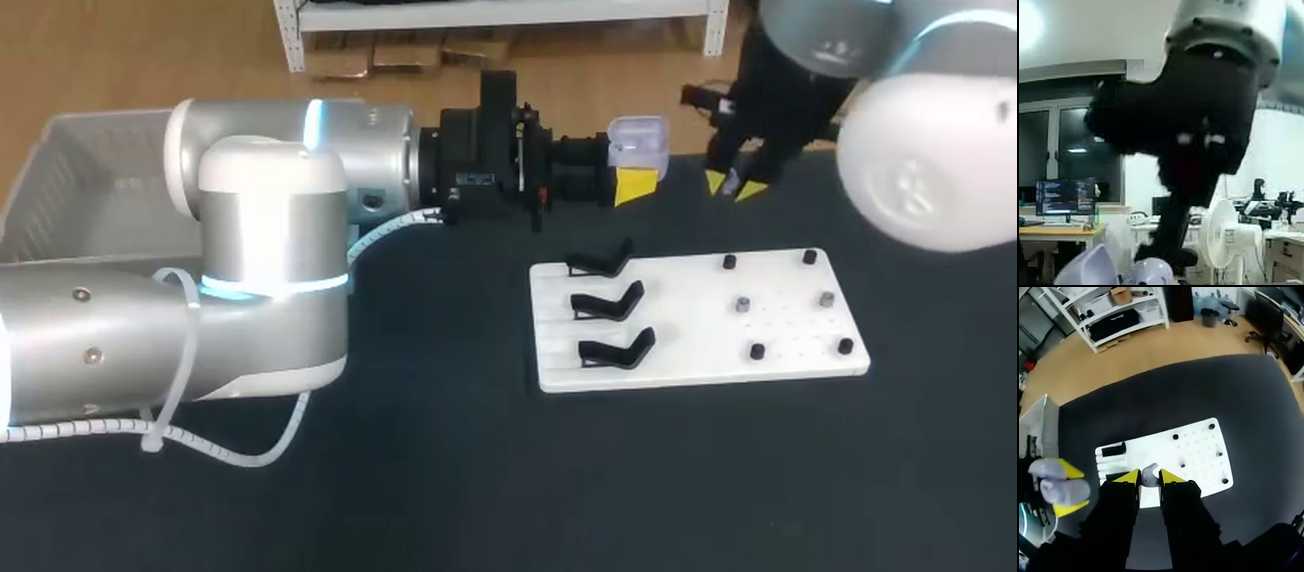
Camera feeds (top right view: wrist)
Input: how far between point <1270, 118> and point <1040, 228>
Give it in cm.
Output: 257.0 centimetres
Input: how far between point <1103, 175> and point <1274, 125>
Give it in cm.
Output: 196.3 centimetres
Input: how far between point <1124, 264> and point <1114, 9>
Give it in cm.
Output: 237.7 centimetres
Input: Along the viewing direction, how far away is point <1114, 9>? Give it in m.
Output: 2.091 metres
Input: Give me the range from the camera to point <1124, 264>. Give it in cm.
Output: 254.5 centimetres
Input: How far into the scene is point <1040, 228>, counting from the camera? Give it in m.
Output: 2.056 metres
